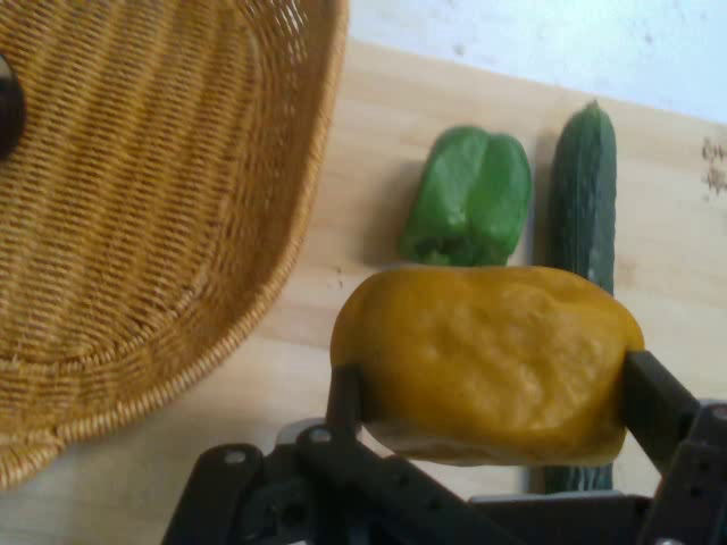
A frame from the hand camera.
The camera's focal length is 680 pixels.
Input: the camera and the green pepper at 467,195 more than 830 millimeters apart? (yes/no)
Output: no
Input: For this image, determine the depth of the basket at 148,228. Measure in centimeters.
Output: The depth is 38.2 centimeters.
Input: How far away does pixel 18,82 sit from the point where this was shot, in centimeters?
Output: Approximately 38.2 centimeters.
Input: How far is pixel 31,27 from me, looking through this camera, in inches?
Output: The camera is 16.3 inches from pixel 31,27.
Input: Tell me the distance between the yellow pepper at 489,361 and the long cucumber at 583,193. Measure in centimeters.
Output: Estimated: 26.9 centimeters.
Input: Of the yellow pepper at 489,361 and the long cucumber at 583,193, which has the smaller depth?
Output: The yellow pepper.
